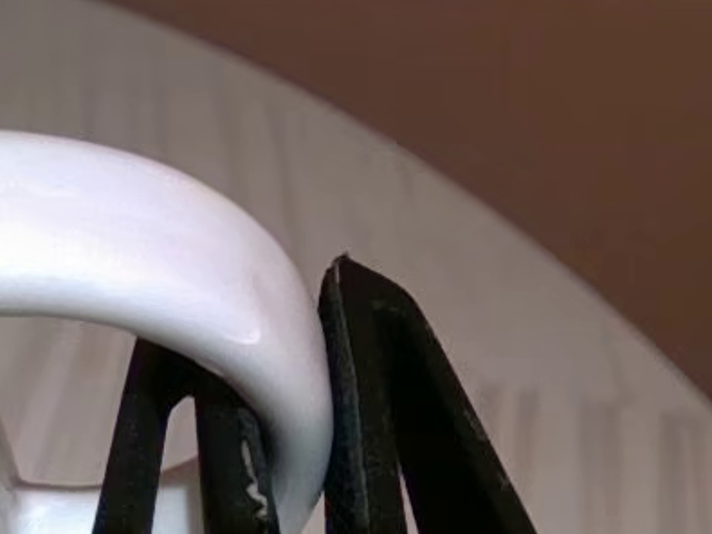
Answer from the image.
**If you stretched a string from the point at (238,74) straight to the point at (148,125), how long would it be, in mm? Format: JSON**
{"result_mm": 36}

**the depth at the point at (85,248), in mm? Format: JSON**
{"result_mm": 88}

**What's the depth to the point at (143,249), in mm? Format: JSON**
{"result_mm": 90}

